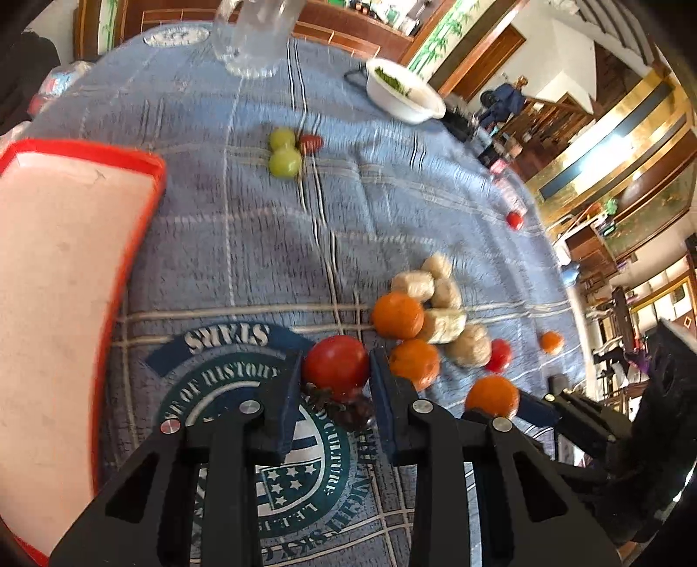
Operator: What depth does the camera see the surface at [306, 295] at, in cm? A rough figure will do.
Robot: Roughly 18cm.
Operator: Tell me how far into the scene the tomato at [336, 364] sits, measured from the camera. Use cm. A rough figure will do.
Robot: Roughly 11cm.
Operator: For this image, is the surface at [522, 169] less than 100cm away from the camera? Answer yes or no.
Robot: No.
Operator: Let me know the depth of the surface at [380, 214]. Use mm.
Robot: Roughly 241mm.
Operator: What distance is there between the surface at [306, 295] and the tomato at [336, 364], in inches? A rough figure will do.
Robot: Roughly 3in.
